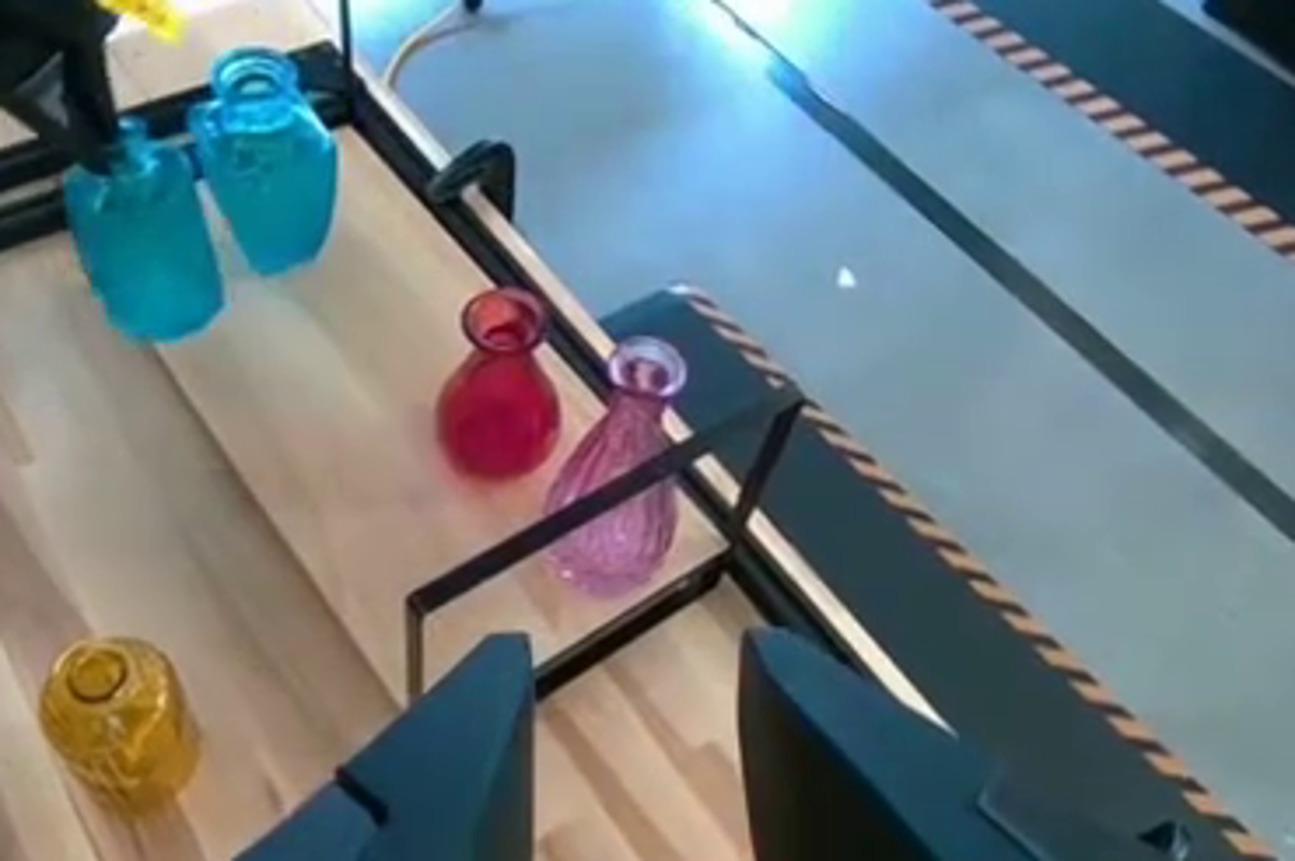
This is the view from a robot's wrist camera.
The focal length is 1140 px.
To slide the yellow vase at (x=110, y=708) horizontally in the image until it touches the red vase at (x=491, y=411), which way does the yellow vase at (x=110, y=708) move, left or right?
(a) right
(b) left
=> a
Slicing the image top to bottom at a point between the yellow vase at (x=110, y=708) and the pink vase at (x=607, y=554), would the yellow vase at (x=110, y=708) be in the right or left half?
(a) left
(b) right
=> a
